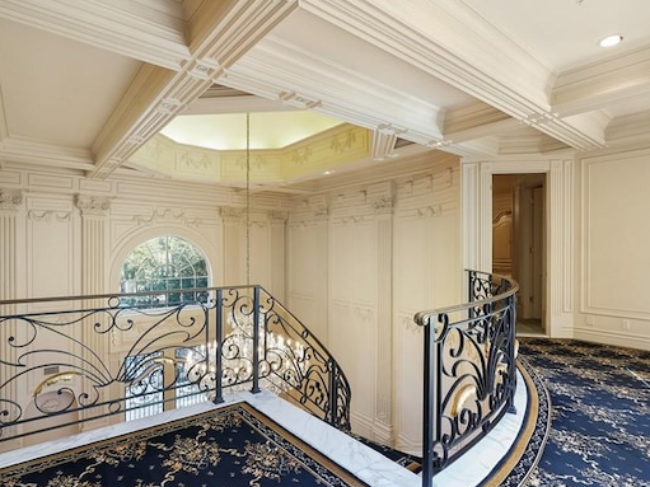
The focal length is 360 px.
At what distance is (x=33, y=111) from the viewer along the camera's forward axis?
154 inches

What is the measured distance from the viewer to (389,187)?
262 inches

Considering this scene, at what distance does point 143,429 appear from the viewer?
98.8 inches

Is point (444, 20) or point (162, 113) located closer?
point (444, 20)

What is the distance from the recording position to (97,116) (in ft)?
13.4

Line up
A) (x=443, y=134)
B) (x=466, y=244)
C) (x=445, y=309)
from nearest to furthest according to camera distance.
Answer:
1. (x=445, y=309)
2. (x=443, y=134)
3. (x=466, y=244)

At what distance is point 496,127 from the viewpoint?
3771 millimetres

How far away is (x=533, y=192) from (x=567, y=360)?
4076 millimetres

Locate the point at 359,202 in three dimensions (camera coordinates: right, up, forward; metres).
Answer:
(0.70, 0.83, 7.36)

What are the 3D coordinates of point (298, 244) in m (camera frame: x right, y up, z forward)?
(-0.65, -0.03, 8.90)

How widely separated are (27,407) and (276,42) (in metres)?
6.72

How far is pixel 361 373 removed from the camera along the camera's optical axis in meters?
7.19

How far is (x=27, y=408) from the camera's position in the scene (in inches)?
227

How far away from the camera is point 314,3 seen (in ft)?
6.23

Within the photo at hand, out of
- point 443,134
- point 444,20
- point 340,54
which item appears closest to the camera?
point 444,20

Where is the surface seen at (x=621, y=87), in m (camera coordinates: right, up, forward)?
(2.36, 1.25, 2.91)

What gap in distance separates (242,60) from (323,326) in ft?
20.9

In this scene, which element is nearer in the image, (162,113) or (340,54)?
(340,54)

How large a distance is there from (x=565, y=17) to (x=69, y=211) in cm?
716

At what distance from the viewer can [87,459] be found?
7.11 ft

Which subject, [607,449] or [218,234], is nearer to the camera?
[607,449]

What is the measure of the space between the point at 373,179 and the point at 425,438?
5.59m

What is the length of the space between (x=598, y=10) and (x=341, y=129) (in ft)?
12.2
